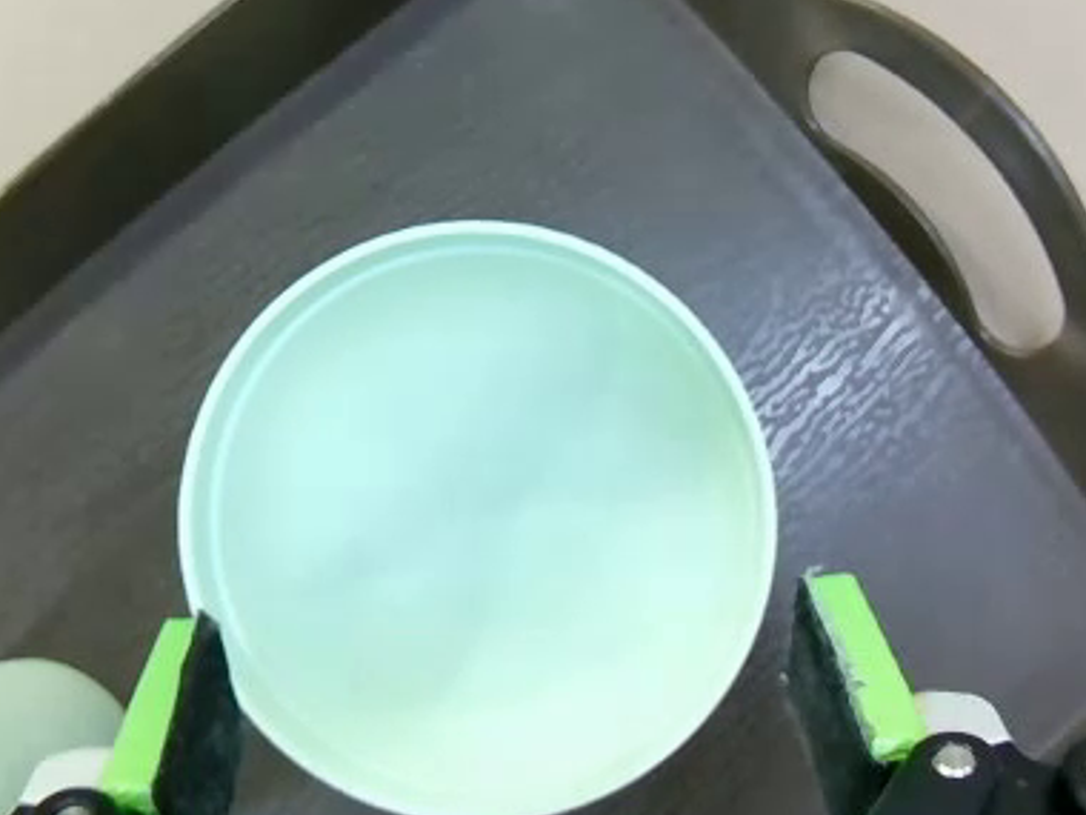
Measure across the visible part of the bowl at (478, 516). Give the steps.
True span ≈ 11.3 cm
Edges: (344, 252), (614, 792)
Span in pixels = √((614 − 344)² + (792 − 252)²) = 604 px
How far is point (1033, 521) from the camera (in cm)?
21.1
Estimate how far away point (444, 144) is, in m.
0.26
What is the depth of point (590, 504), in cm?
21.8
